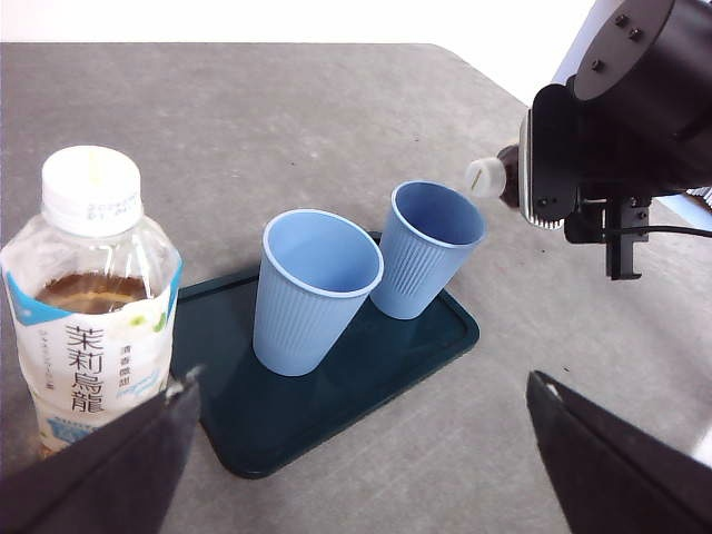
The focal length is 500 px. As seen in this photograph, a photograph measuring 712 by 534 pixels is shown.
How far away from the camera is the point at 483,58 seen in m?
1.302

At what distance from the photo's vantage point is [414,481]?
365 mm

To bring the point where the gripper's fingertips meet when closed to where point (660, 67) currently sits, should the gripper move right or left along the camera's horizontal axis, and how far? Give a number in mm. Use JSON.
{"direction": "right", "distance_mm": 135}

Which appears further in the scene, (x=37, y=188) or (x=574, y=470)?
(x=37, y=188)

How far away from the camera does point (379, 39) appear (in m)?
1.000

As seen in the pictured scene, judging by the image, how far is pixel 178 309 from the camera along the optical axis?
40.0 centimetres

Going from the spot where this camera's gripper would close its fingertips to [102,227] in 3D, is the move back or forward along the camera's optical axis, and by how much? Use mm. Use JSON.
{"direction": "forward", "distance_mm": 53}

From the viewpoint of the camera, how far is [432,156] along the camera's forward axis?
73.5cm

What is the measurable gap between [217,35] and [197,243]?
0.443 metres

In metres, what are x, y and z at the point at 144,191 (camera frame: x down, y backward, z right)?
(-0.073, -0.486, -0.211)

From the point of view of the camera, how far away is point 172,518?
11.81 inches

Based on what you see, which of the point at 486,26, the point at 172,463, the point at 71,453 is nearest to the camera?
the point at 71,453

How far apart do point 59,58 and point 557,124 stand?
0.583 meters

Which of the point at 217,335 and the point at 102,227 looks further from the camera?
the point at 217,335

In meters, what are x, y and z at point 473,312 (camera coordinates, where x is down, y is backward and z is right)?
(0.045, -0.519, 0.112)

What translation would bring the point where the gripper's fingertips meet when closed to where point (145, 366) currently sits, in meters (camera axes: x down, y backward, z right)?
(0.013, -0.098, -0.096)

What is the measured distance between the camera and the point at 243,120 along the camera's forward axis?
2.083 ft

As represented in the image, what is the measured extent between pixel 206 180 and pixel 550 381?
47.8 centimetres

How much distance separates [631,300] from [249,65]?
618 mm

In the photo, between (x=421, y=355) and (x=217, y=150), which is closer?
(x=421, y=355)

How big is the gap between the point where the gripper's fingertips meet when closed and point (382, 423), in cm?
28.3

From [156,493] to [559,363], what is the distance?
1.543ft

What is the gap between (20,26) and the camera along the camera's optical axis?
1.897 ft

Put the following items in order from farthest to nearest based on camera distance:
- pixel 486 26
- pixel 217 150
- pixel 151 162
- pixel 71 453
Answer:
pixel 486 26 > pixel 217 150 > pixel 151 162 > pixel 71 453

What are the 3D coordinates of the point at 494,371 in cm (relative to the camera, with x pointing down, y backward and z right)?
(9.6, -47.0, 12.1)

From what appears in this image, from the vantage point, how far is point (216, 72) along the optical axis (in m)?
0.699

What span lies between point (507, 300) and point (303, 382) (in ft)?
0.870
